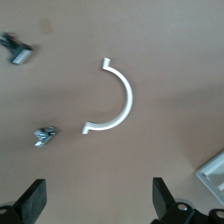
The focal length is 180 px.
> How far does the hand have to reach forward to get level with the dark-headed fitting at pixel x=16, y=49 in cm? A rough figure will do.
About 24 centimeters.
> How far off is the small shiny metal fitting at pixel x=44, y=136 from the hand's fingertips in cm? A rough figure will do.
About 33 centimeters.
> In order to align with the dark-headed fitting at pixel x=16, y=49, should the arm translate left or right?
Left.
> In the approach direction, what's the distance between the fingertips and the white curved strip at pixel x=129, y=98 in cm? A rough figure will do.
About 29 centimeters.
